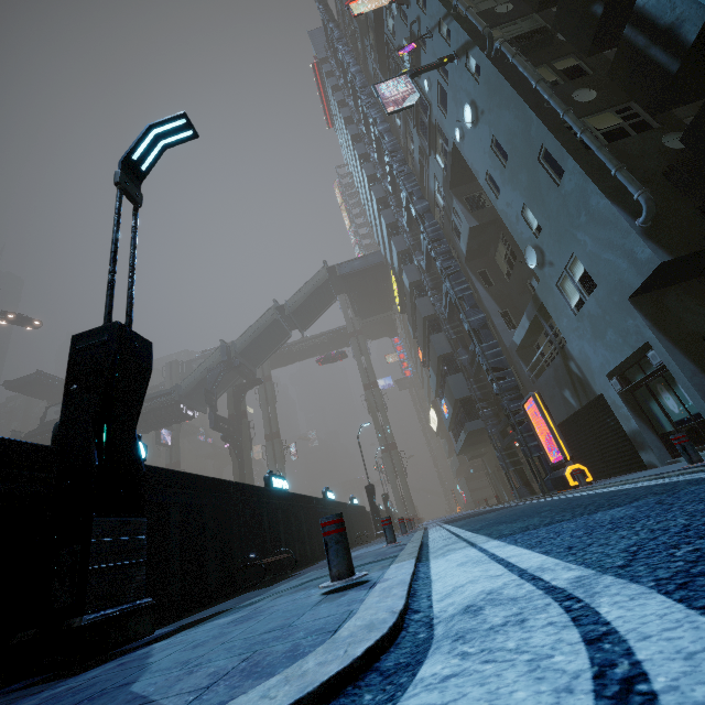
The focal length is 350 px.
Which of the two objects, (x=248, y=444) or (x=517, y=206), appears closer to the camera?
(x=517, y=206)

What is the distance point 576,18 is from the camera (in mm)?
9961

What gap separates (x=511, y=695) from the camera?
0.74 metres

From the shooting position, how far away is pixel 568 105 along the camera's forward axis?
10.5 metres

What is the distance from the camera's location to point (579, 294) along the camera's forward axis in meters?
11.2

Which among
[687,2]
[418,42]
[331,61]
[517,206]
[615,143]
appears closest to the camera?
[687,2]

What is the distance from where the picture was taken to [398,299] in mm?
32969

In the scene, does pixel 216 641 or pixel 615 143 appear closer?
pixel 216 641

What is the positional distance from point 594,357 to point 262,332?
3256 cm

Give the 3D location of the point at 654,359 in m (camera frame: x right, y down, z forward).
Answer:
(7.70, 0.18, 8.98)

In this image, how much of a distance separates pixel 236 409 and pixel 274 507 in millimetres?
33542

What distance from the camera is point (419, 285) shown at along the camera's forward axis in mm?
25406

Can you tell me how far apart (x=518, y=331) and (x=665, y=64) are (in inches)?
404

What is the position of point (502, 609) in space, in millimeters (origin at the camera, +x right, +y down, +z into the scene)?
(562, 962, 1318)

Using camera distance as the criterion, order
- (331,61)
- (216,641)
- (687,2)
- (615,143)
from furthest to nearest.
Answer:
(331,61), (615,143), (687,2), (216,641)

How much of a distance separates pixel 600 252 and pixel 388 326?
47.4m

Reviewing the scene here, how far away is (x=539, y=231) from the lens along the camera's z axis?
41.3ft

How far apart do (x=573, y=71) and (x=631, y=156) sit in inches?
173

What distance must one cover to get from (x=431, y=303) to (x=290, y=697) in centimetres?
2410

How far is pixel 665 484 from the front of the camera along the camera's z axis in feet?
15.4

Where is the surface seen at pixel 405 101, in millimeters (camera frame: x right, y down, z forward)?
(3562, -16707, 23500)

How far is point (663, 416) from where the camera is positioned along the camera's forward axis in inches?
383

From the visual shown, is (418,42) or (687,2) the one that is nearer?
(687,2)
